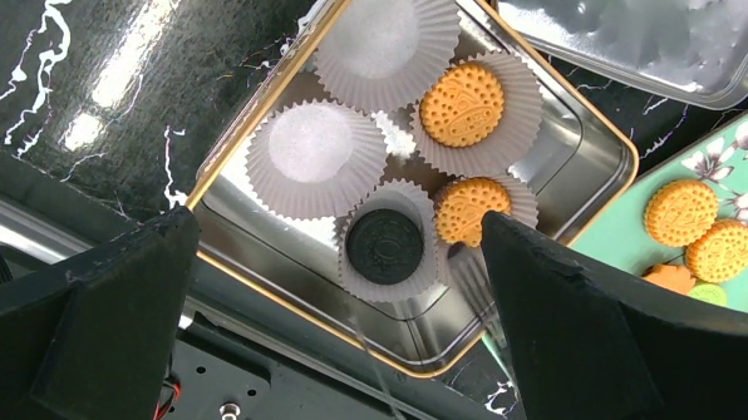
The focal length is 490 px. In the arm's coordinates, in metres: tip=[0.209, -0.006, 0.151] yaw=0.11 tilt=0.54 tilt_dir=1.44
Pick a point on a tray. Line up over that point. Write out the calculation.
Tray: pixel (581, 162)
Going straight down, the gripper lands at: (312, 114)
Error right in the image ≈ 0.166 m
Error up in the image ≈ -0.035 m
Image right, in the arm's axes = (cos(yaw), sin(yaw)) = (cos(0.11), sin(0.11)) = (0.994, 0.110)
Image up, in the arm's axes = (-sin(yaw), cos(yaw)) = (-0.110, 0.994)
Move = error right × image right + error up × image up = 0.166 × (0.994, 0.110) + (-0.035) × (-0.110, 0.994) = (0.169, -0.017) m
Goal = tip + move = (0.209, -0.006) + (0.169, -0.017) = (0.378, -0.023) m
Distance to move = √(0.169² + (-0.017)²) = 0.170 m
Lined up to begin with (within 0.02 m)? 0.170 ≥ 0.02, so no
